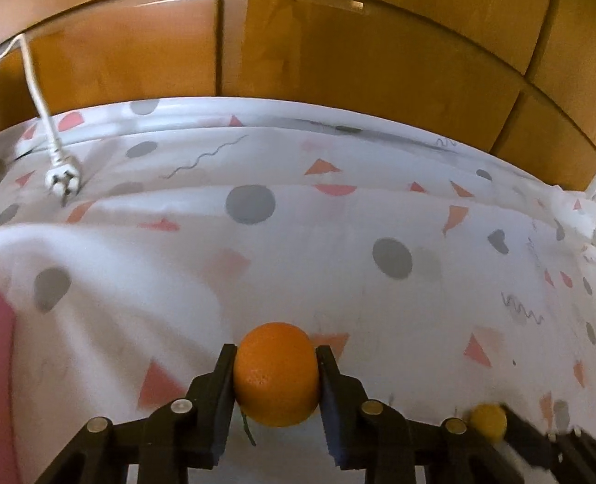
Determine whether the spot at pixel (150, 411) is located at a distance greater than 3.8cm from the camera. yes
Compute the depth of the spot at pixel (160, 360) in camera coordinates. approx. 11.2cm
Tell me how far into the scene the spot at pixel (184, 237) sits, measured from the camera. approx. 15.5cm
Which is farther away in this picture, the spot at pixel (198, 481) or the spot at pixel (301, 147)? the spot at pixel (301, 147)
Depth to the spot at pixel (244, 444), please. approx. 9.6cm
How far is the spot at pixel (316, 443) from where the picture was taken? approx. 10.3cm
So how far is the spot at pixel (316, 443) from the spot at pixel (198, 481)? approx. 5.5cm
